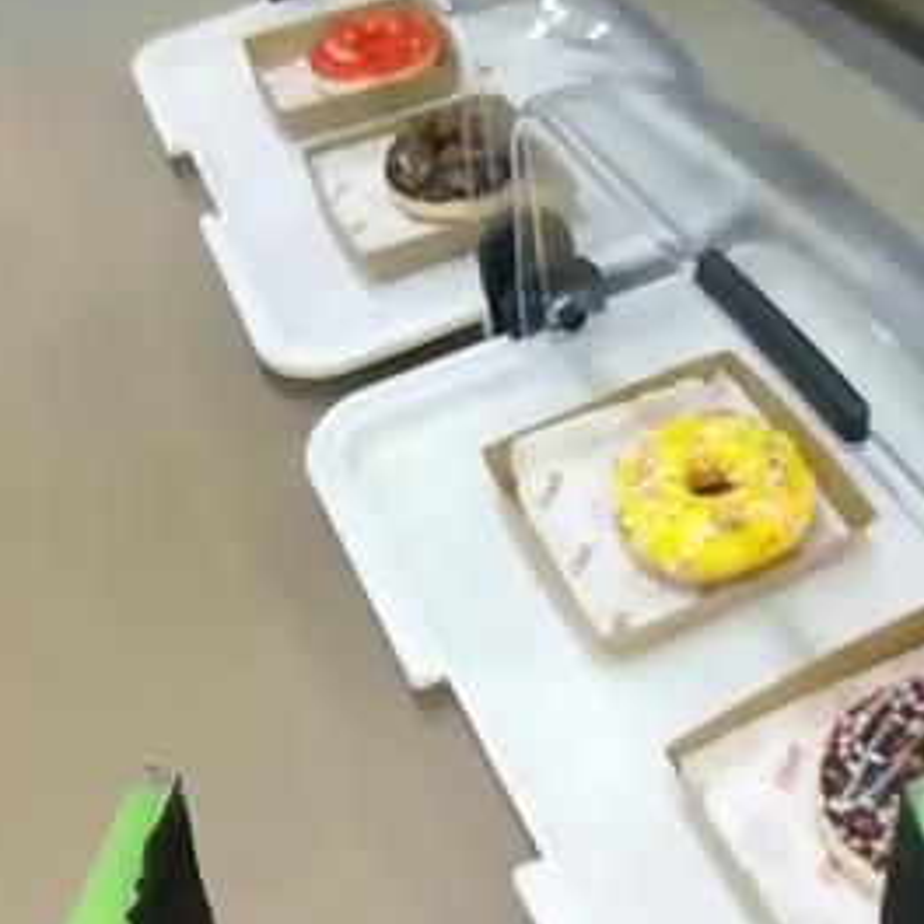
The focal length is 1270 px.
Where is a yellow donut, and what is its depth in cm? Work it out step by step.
Location: (715, 491)
Edge pixels: (620, 528), (806, 466)
Size in the image = sqrt((806 - 620)^2 + (528 - 466)^2) = 196 px
Real size ≈ 9.2 cm
Distance from the camera = focal length * real size / size in the image = 1270 * 9.2 / 196 = 59.6 cm
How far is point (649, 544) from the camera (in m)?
0.566
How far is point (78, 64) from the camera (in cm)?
102.6
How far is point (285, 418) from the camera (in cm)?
69.0
